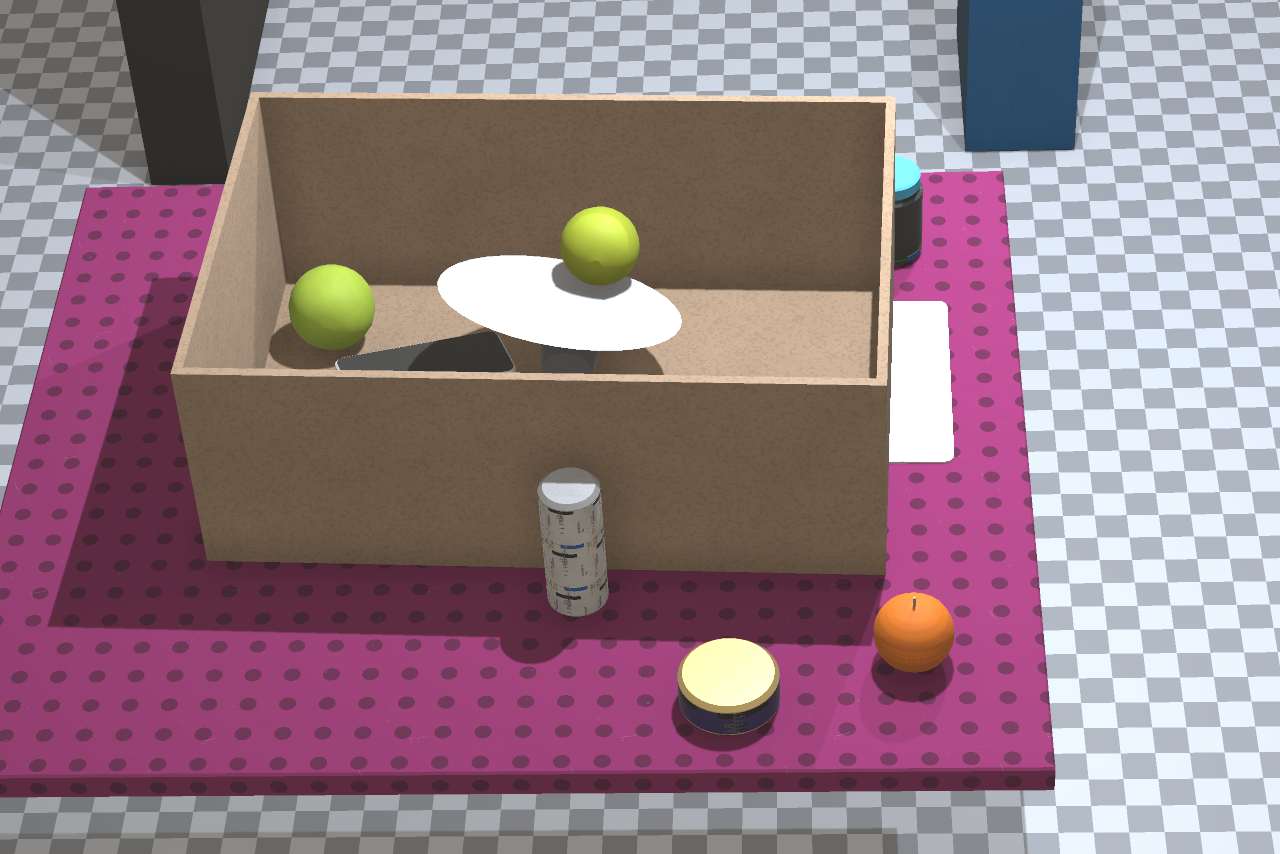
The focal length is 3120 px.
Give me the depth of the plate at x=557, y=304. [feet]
9.4 ft.
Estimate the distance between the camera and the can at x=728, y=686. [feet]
8.5 ft.
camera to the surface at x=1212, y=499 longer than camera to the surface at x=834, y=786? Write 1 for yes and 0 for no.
1
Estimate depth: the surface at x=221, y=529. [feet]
9.0 ft.
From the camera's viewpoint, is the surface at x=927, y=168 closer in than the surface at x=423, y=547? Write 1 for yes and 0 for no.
0
